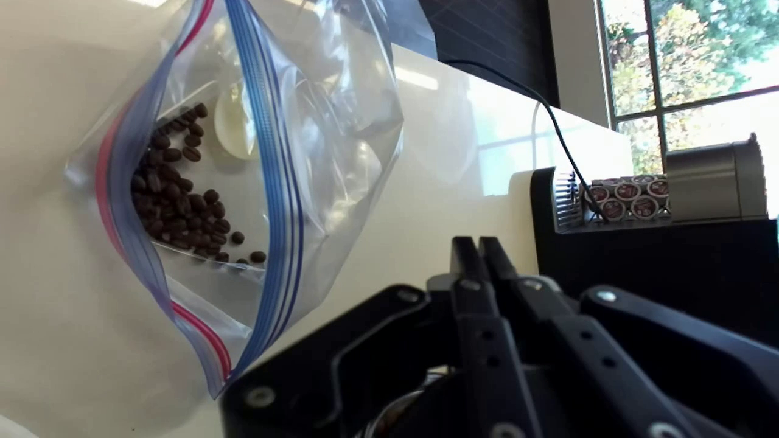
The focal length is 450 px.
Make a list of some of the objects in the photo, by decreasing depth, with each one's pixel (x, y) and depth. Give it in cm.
1. clear plastic zip bag: [236, 172]; 29.6 cm
2. brown coffee bean: [221, 225]; 28.1 cm
3. brown coffee bean: [198, 203]; 26.7 cm
4. brown coffee bean: [182, 205]; 25.8 cm
5. brown coffee bean: [170, 155]; 25.6 cm
6. brown coffee bean: [166, 171]; 25.5 cm
7. brown coffee bean: [171, 191]; 25.4 cm
8. brown coffee bean: [158, 142]; 25.2 cm
9. brown coffee bean: [154, 184]; 24.7 cm
10. brown coffee bean: [138, 184]; 24.0 cm

